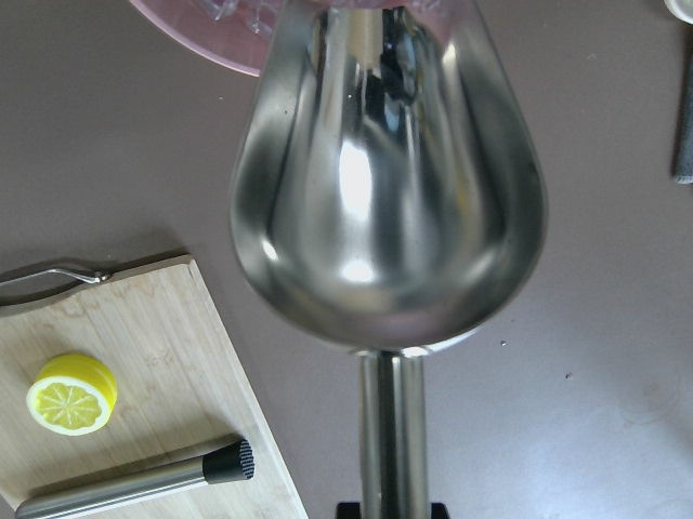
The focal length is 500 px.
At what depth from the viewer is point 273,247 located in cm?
13.1

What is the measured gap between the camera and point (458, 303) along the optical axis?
12.6cm

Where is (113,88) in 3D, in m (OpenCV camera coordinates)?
(-0.149, -0.108, 0.317)

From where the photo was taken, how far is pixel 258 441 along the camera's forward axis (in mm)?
430

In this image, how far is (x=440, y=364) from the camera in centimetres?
43.2

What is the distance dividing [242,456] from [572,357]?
0.29 meters

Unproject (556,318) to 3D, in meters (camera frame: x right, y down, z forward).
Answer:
(0.175, 0.051, 0.421)

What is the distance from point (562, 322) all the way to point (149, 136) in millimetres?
353

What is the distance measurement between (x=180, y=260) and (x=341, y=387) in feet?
0.57

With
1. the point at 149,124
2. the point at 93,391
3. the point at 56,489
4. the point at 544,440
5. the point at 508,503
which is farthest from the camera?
the point at 508,503

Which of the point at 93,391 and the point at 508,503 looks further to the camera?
the point at 508,503

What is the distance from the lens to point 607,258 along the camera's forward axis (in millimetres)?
401

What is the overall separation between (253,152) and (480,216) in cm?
6.4

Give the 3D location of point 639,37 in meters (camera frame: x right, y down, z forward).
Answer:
(0.194, -0.147, 0.331)

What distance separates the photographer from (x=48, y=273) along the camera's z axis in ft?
1.19

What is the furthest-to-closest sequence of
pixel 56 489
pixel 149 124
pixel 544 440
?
pixel 544 440 > pixel 56 489 > pixel 149 124

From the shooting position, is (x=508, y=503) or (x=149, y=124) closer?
(x=149, y=124)

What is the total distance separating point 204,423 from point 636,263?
377 millimetres

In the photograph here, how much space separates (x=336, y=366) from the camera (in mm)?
422

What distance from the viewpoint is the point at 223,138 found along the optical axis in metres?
0.34

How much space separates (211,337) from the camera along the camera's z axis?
382mm

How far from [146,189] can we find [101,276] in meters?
0.07

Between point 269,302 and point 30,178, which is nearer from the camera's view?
point 269,302
